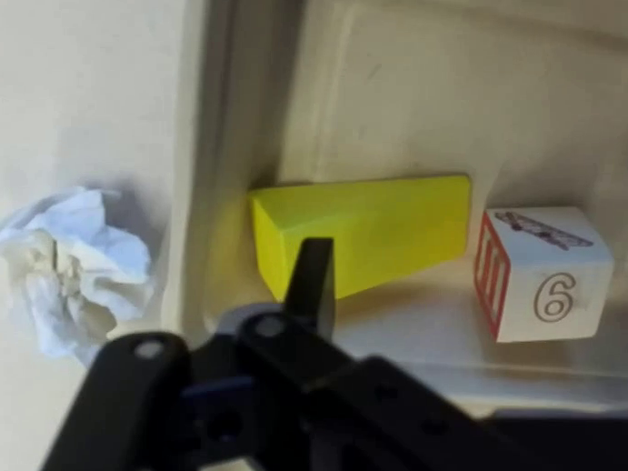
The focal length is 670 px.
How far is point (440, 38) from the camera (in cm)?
18.2
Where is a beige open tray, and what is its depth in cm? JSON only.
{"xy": [527, 95], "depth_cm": 19.3}
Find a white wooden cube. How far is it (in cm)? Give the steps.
Position in the image: (550, 277)
Opposite edges: (543, 206), (544, 340)
Size in the image = √((544 - 543)² + (340 - 206)²) = 134 px
Actual size ≈ 3.9 cm
Distance = focal length × actual size / size in the image = 670 × 3.9 / 134 = 19.5 cm
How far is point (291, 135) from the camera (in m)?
0.19
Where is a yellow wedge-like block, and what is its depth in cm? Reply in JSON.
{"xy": [391, 225], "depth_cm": 19.1}
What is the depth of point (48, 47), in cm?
17.1
